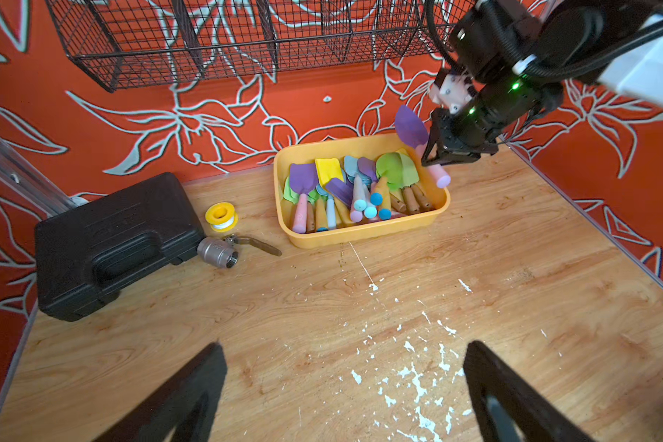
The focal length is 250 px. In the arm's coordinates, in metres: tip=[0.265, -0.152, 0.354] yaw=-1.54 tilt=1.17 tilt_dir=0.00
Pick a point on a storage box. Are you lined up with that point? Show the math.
Storage box: at (357, 234)
Going straight down, the gripper lands at: (330, 415)
Offset right in the image ≈ 0.045 m
Offset up in the image ≈ 0.260 m
Image right, in the arm's axes = (cos(yaw), sin(yaw)) = (cos(-1.54), sin(-1.54)) = (0.031, -1.000)
Image up, in the arm's axes = (-sin(yaw), cos(yaw)) = (1.000, 0.031)
Move = offset right * image right + offset up * image up = 0.045 * (0.031, -1.000) + 0.260 * (1.000, 0.031) = (0.261, -0.037) m
Target = tip + move = (0.265, -0.152) + (0.261, -0.037) = (0.526, -0.189) m
Length of the move = sqrt(0.261^2 + (-0.037)^2) = 0.264 m
Lined up (within 0.02 m)? 0.264 >= 0.02, so no
